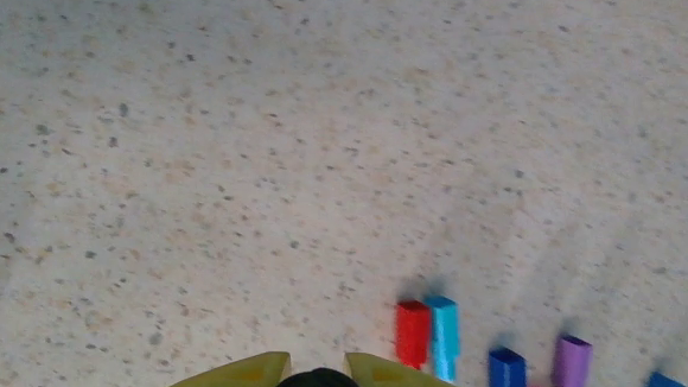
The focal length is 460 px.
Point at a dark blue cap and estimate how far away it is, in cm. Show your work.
Location: (507, 373)
Edges: (489, 382), (526, 382)
Size in pixels = 526 - 489 = 37 px
Actual size: about 1.6 cm
Distance from the camera = focal length * actual size / size in pixels = 460 * 1.6 / 37 = 19.9 cm
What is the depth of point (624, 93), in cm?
22.5
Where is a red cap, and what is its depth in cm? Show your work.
Location: (412, 313)
Edges: (396, 334), (430, 335)
Size in pixels = sqrt((430 - 396)^2 + (335 - 334)^2) = 34 px
Actual size: about 1.4 cm
Distance from the camera = focal length * actual size / size in pixels = 460 * 1.4 / 34 = 18.9 cm
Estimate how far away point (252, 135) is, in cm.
17.4
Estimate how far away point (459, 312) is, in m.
0.209
